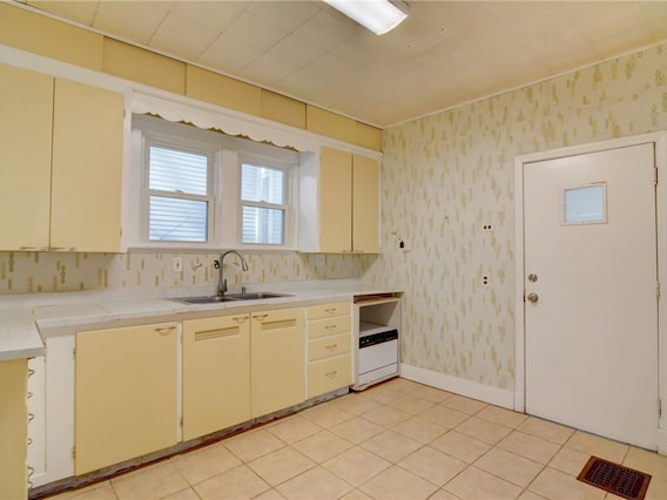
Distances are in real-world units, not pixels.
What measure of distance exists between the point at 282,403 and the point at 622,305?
2.61 m

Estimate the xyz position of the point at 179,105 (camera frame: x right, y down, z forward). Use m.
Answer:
(-1.13, -1.07, 2.70)

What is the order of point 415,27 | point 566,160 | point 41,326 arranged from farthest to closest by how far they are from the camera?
point 566,160 > point 415,27 > point 41,326

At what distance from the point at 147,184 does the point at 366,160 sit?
7.23 ft

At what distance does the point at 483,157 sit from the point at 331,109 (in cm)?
155

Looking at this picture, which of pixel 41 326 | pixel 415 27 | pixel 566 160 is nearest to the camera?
pixel 41 326

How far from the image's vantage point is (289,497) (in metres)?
1.95

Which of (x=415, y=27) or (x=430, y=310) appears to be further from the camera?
(x=430, y=310)

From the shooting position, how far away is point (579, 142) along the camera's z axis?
268 cm

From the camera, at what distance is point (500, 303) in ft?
10.2

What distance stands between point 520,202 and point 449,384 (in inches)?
71.8

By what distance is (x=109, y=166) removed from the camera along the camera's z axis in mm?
2393

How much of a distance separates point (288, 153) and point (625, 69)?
281 centimetres

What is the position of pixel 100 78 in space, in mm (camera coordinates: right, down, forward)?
(-1486, -1101, 2365)

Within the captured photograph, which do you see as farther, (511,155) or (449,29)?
(511,155)

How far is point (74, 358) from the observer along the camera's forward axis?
78.9 inches

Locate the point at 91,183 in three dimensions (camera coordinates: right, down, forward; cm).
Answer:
(-152, -42, 233)

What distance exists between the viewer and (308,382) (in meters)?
3.04

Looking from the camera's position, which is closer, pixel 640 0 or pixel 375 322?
pixel 640 0

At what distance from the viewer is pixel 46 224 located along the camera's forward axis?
7.18 ft

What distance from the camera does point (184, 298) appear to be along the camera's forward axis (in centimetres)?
294

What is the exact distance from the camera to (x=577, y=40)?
91.8 inches

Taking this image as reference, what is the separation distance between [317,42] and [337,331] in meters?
2.31
